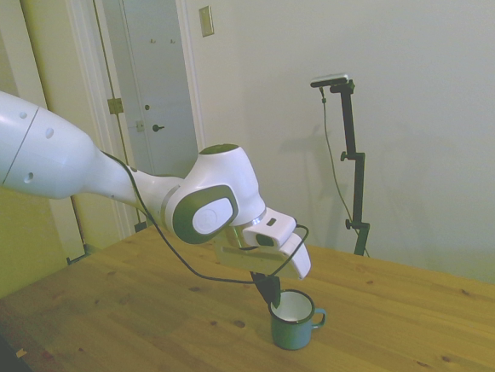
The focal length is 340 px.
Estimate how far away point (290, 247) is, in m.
0.56
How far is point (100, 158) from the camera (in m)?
0.50
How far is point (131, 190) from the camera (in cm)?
57.5
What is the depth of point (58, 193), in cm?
42.3
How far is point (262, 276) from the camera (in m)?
0.66
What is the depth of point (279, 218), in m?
0.58
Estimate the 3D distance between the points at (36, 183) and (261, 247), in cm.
35.8
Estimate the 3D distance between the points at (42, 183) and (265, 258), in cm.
38.3
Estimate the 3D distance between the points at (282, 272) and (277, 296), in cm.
9.1
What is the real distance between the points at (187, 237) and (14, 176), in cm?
24.3
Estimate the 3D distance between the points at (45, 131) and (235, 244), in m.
0.35
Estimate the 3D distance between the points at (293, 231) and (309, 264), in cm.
6.2
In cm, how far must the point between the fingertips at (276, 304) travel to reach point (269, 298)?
2.7
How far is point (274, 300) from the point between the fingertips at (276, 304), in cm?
2.7
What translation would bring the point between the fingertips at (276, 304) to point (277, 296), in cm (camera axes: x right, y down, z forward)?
-0.2, -2.3, -2.2
